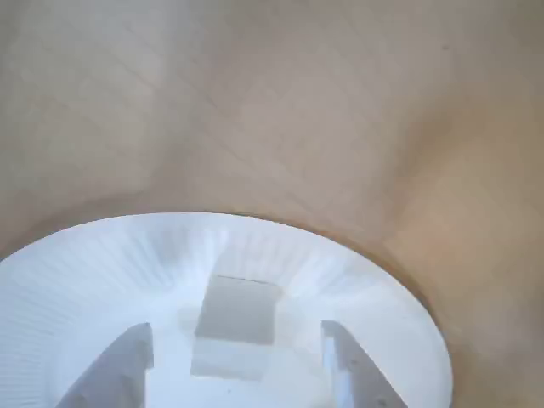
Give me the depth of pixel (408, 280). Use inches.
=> Roughly 5.7 in.
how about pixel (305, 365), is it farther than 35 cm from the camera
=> No.
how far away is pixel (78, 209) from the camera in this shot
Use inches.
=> Roughly 4.8 in.
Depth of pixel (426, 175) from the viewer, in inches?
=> Roughly 5.0 in.
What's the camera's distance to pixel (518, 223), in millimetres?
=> Roughly 138 mm.
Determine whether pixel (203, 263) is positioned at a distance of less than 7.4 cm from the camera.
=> No.
